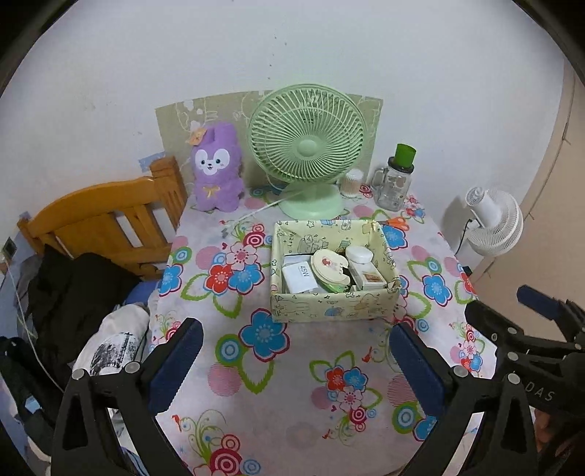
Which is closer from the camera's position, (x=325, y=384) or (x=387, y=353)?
(x=325, y=384)

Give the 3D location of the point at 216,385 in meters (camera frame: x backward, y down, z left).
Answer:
(-0.299, 0.205, 0.124)

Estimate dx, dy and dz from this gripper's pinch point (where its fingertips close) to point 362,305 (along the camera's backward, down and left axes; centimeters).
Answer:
(-19.7, 4.2, -10.3)

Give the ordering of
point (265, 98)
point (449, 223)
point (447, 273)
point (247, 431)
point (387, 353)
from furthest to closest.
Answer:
point (449, 223)
point (447, 273)
point (387, 353)
point (265, 98)
point (247, 431)

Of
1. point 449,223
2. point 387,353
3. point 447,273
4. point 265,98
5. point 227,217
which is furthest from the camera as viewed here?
point 449,223

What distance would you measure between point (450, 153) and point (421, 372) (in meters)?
0.844

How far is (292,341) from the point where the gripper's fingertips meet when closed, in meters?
0.250

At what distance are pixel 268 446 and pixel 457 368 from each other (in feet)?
1.024

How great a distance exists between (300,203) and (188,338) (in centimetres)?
49.9

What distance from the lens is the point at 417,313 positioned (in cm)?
38.6

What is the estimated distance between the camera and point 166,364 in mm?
73

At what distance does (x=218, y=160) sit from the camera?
0.480 m

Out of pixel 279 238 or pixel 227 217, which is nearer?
pixel 279 238

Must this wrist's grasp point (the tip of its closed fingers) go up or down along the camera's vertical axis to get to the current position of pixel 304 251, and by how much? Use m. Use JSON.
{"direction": "up", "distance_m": 0.042}

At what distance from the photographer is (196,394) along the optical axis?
0.931 feet

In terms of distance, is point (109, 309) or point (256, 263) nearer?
point (256, 263)

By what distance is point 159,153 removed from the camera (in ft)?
1.630

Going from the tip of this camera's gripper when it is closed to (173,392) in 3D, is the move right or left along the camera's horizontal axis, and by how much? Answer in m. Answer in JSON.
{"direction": "left", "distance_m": 0.052}

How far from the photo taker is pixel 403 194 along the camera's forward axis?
21.13 inches

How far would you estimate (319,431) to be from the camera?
0.846ft

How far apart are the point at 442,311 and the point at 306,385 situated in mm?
314

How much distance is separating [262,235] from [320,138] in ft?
0.843

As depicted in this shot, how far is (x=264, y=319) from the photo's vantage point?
38.0 centimetres

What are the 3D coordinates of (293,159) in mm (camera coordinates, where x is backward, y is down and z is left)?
(-377, -173, 2)

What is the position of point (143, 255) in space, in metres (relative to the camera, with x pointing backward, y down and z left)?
(-0.725, 0.000, 0.585)

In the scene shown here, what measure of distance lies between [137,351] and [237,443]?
39.8 centimetres

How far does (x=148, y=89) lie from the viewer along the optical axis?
351 millimetres
